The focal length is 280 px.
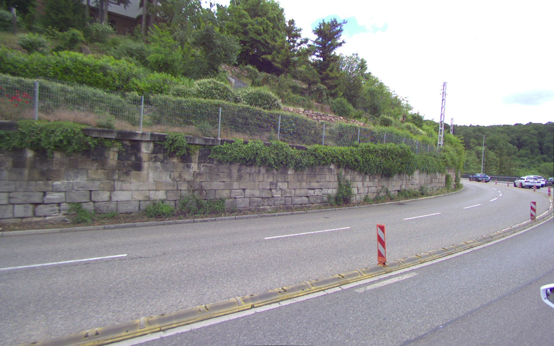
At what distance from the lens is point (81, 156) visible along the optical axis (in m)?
8.04

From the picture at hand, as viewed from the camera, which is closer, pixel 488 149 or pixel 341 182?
pixel 341 182

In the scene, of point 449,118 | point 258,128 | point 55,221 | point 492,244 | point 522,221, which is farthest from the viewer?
point 449,118

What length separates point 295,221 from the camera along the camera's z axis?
30.1 feet

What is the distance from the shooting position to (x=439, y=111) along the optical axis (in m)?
25.4

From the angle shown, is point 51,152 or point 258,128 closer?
point 51,152

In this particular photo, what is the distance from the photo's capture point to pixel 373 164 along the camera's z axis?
15.1m

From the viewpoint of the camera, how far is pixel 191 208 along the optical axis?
9501 millimetres

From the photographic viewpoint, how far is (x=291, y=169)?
39.2 ft

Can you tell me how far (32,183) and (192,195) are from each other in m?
4.21

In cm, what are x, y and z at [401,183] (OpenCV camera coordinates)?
(765, 51, 1775)

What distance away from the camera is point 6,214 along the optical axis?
7312mm

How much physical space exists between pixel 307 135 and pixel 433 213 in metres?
6.09

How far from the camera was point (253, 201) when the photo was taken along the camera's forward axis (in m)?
10.9

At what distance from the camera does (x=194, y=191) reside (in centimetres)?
968

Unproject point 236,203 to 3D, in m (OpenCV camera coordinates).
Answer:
(-1.57, 0.99, 10.54)

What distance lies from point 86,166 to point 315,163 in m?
8.42

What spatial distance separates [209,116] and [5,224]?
6.42 metres

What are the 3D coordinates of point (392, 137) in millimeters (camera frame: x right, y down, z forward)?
(7086, -2239, 17694)

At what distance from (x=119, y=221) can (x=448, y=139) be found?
1327 inches

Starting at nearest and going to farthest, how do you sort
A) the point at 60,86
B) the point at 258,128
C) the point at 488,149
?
the point at 60,86
the point at 258,128
the point at 488,149

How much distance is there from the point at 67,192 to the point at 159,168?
8.16ft

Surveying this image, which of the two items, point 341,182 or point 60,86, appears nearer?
point 60,86
